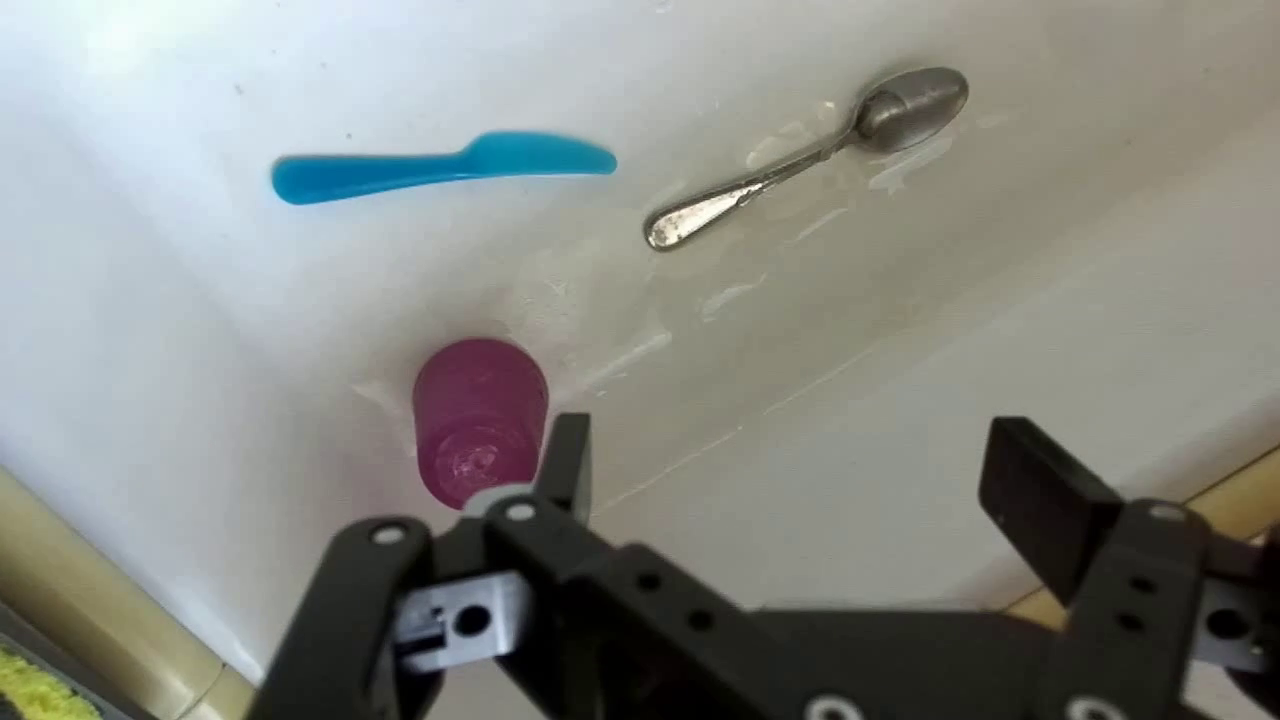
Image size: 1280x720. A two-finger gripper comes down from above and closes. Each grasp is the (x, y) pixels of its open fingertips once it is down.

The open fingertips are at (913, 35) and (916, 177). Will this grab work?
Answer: Yes

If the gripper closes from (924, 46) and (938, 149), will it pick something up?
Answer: Yes

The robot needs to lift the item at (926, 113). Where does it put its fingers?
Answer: [[907, 41], [911, 173]]

